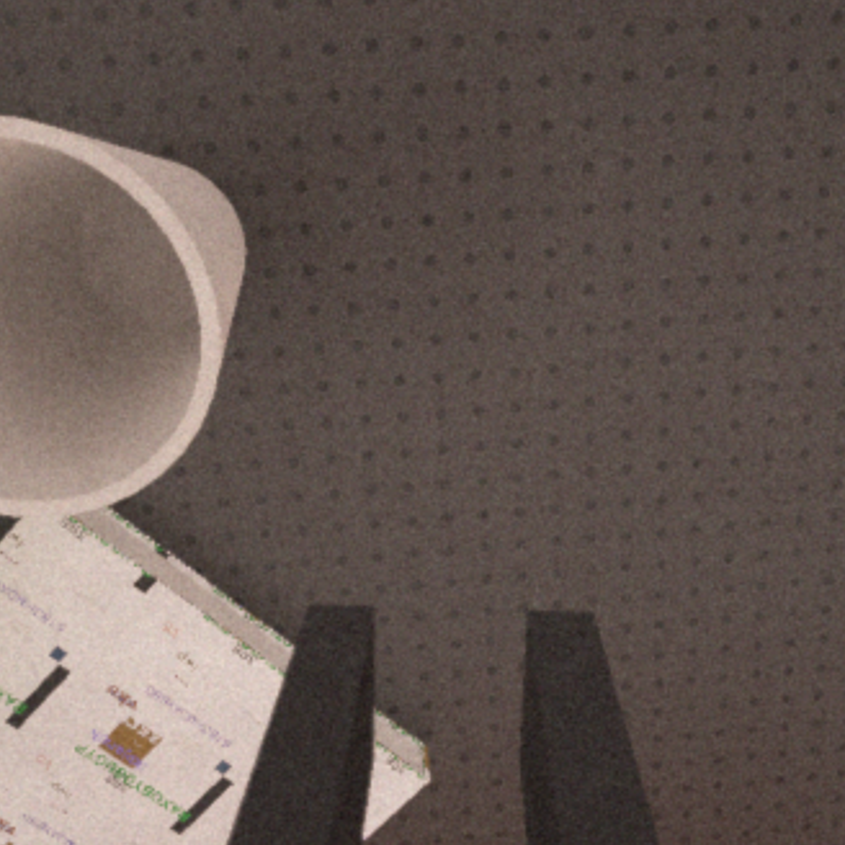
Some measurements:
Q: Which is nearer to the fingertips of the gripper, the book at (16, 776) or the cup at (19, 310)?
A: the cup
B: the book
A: A
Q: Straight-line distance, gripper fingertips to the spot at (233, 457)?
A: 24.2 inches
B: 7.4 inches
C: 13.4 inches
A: B
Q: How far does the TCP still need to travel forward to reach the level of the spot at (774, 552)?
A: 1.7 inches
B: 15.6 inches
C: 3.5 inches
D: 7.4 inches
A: D
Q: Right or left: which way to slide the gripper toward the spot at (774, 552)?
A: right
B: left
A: A
